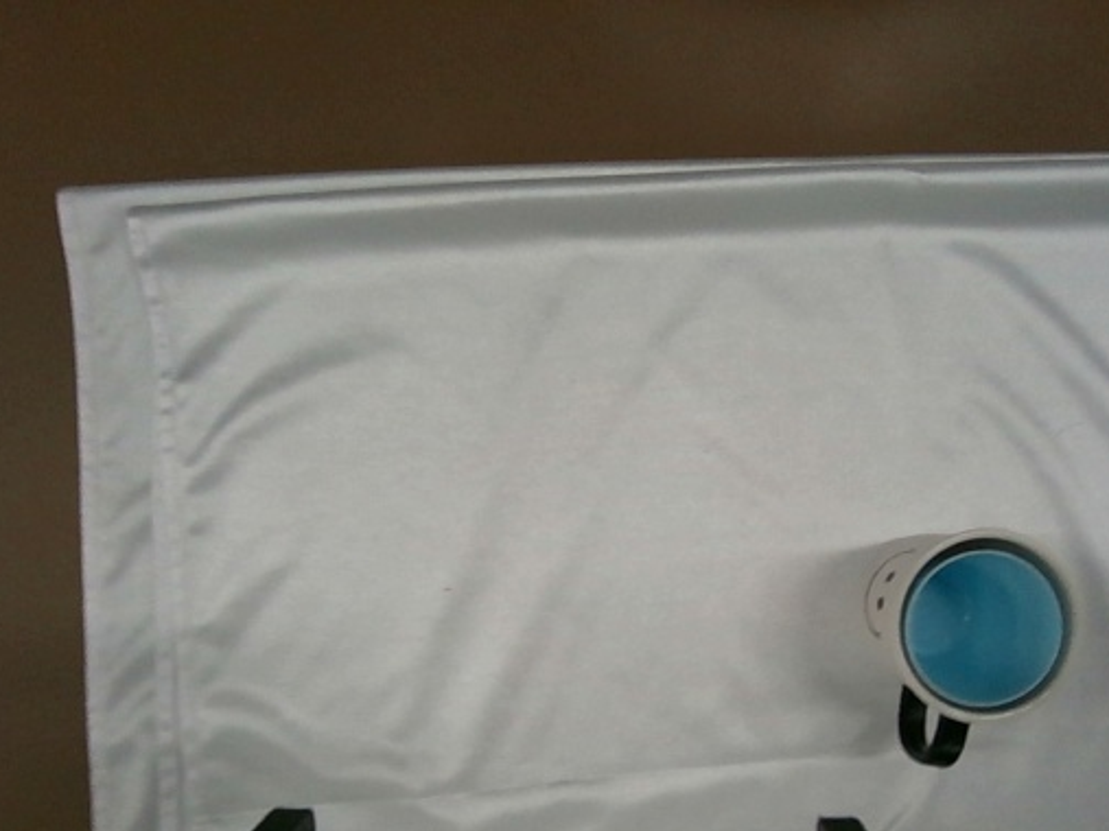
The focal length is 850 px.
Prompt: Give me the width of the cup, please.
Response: I'd put it at 8.9 centimeters.

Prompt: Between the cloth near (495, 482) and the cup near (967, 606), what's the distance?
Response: About 28.1 centimeters.

